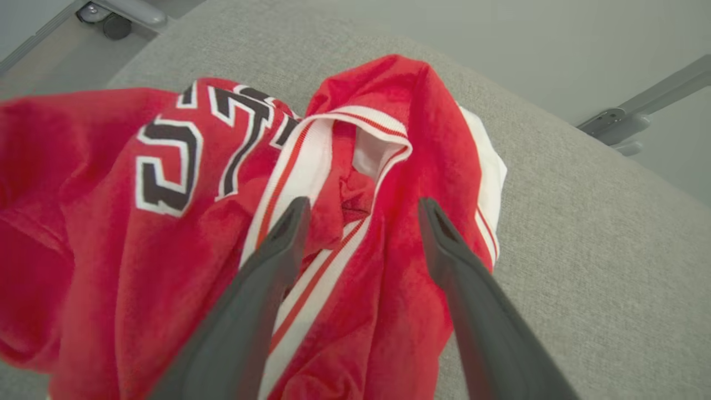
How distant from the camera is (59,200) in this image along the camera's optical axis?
9.9 centimetres

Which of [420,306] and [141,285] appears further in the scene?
[420,306]

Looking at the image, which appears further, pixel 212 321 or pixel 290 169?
pixel 290 169

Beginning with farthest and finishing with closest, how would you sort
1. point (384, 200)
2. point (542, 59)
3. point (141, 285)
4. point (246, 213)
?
point (542, 59) > point (384, 200) > point (246, 213) > point (141, 285)

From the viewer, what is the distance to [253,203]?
0.370ft

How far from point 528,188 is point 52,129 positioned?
10.13 inches

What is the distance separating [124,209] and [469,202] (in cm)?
13.7

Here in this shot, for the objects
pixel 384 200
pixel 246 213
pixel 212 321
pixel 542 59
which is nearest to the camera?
pixel 212 321

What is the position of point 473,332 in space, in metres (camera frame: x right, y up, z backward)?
(0.027, -0.032, -0.061)

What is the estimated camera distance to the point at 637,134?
20.00 inches

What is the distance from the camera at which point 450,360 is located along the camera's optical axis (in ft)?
0.461

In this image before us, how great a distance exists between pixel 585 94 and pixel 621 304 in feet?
1.536

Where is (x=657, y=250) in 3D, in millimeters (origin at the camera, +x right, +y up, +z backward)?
(236, -47, -201)

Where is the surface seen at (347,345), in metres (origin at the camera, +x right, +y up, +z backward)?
(-0.003, -0.060, -0.105)

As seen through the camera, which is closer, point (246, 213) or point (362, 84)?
point (246, 213)

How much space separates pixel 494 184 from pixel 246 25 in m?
0.205

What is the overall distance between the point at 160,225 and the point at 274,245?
45 mm

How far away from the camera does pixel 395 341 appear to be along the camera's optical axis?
10.9cm

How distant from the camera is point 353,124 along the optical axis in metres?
0.131

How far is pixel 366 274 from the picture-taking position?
0.399 feet

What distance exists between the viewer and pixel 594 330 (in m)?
0.164

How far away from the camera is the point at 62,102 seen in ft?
0.330

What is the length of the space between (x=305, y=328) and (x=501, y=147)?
18.1 cm
